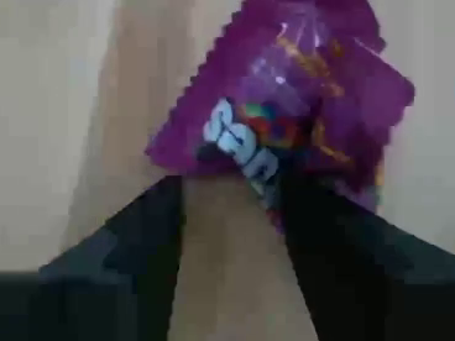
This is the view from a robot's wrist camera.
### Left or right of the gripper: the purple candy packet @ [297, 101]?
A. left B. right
B

